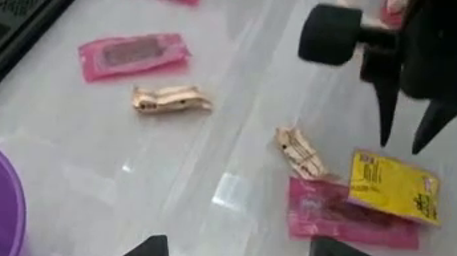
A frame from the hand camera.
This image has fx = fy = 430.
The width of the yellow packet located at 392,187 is 0.077 m.
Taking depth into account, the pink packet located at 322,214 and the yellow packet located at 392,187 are 0.069 m apart.
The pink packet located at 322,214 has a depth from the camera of 0.367 m.
